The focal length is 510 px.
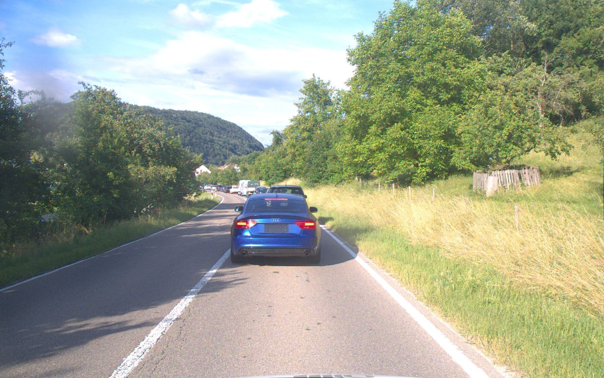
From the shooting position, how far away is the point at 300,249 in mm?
9462

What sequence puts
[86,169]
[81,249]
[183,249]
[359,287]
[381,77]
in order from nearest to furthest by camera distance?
[359,287], [81,249], [183,249], [86,169], [381,77]

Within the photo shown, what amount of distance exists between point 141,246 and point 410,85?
2437 cm

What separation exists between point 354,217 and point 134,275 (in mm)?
14139

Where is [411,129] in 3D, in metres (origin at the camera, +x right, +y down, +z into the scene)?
(6.20, -3.17, 30.02)

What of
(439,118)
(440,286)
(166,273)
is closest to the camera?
(440,286)

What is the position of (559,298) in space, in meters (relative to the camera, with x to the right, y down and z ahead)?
(3.29, 1.39, 6.62)

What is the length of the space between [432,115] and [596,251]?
2345 centimetres

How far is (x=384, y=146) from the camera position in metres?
29.6

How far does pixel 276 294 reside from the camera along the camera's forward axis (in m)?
7.53

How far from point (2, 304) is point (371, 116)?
2594 cm

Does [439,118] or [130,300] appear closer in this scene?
[130,300]

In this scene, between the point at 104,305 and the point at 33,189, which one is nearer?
the point at 104,305

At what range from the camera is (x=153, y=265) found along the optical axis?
9883 millimetres

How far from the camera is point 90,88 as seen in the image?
109 ft

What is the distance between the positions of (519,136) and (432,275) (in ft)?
52.0

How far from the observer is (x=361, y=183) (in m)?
39.5

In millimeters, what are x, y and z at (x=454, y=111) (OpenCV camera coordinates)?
(9113, -4358, 31308)

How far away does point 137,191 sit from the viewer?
25661 mm

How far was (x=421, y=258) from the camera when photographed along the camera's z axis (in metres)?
10.2

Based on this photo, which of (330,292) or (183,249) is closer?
(330,292)

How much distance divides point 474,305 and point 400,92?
87.9 ft

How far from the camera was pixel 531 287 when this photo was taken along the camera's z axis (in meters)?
6.98
